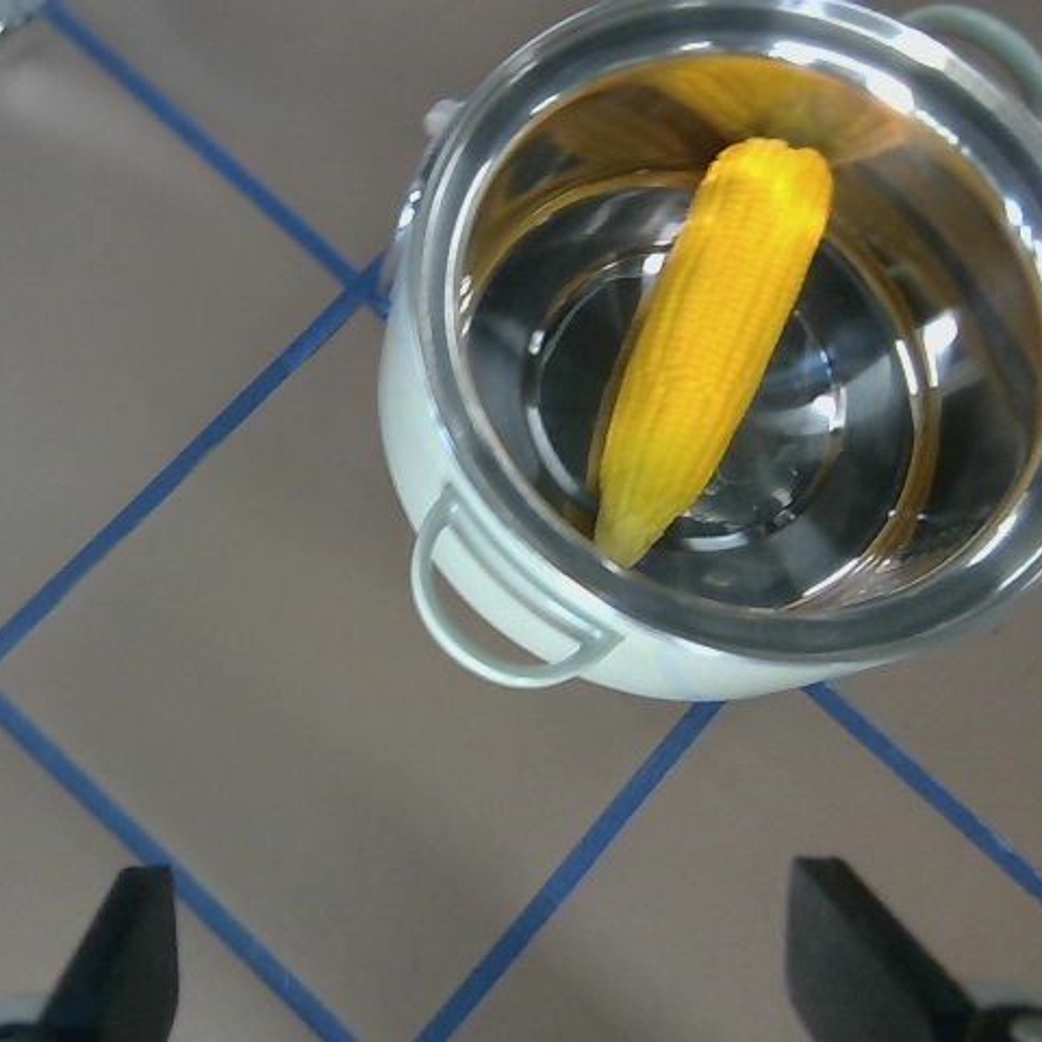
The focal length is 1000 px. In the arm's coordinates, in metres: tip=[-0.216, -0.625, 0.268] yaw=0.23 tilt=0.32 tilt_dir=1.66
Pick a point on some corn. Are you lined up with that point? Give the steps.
Corn: at (715, 315)
Spot straight below the gripper: (398, 795)
Error right in the image ≈ 0.116 m
Error up in the image ≈ 0.174 m
Image right, in the arm's axes = (cos(yaw), sin(yaw)) = (cos(0.23), sin(0.23)) = (0.974, 0.228)
Image up, in the arm's axes = (-sin(yaw), cos(yaw)) = (-0.228, 0.974)
Move = error right × image right + error up × image up = 0.116 × (0.974, 0.228) + 0.174 × (-0.228, 0.974) = (0.073, 0.196) m
Target = tip + move = (-0.216, -0.625) + (0.073, 0.196) = (-0.143, -0.429) m
Distance to move = √(0.073² + 0.196²) = 0.209 m
Lined up (within 0.02 m)? 0.209 ≥ 0.02, so no
